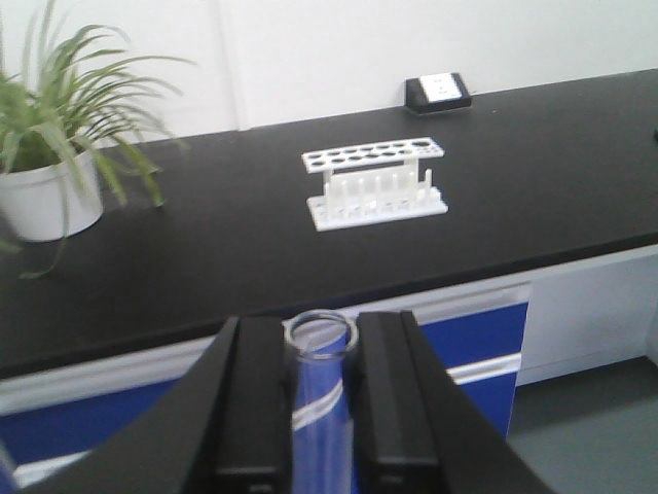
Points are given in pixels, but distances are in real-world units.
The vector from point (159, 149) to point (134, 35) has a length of 249 millimetres.
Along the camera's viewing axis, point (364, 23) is 1220 millimetres out.
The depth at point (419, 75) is 1319 millimetres.
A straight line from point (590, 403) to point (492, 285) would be 974 millimetres long.
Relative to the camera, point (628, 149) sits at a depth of 995 millimetres.
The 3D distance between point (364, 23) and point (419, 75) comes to 206 millimetres.
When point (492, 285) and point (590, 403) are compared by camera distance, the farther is point (590, 403).
